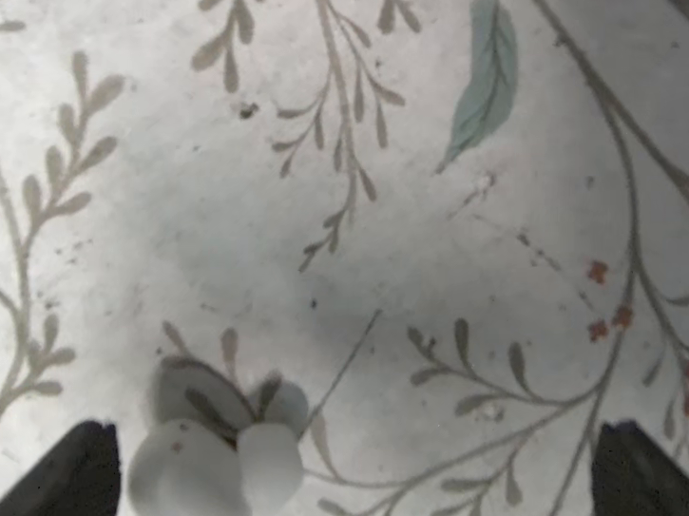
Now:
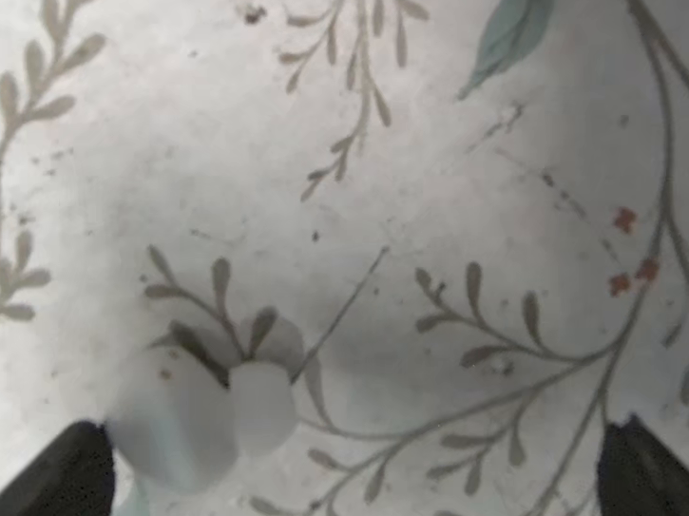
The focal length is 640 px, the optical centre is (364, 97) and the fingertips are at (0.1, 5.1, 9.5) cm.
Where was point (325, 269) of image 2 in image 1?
[324, 332]
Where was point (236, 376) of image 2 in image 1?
[246, 438]
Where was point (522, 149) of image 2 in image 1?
[498, 213]
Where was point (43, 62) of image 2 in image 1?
[62, 164]
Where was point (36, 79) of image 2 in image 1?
[57, 179]
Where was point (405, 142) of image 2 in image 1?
[390, 213]
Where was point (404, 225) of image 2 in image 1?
[394, 289]
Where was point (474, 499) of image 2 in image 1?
out of view
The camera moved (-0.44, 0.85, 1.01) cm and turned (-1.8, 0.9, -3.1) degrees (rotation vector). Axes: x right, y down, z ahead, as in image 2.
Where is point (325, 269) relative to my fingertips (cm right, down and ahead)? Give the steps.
In image 1: (324, 332)
Lens distortion: small, but non-square pixels can throw off triangulation
Depth by eye ≈ 9.9 cm
Right of the camera ≈ -0.6 cm
Down from the camera ≈ 2.5 cm
From the fingertips = (right, down, depth) - fingertips = (-0.6, 2.5, 9.9) - (0.1, 5.1, 9.5) = (-0.7, -2.6, 0.4) cm
Between the fingers? no
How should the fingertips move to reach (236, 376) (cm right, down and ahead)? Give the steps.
In image 1: (246, 438)
Lens distortion: small, but non-square pixels can throw off triangulation
Depth by eye ≈ 10.1 cm
Right of the camera ≈ -2.0 cm
Down from the camera ≈ 4.1 cm
From the fingertips = (right, down, depth) - fingertips = (-2.0, 4.1, 10.1) - (0.1, 5.1, 9.5) = (-2.1, -1.0, 0.6) cm
Between the fingers? maybe
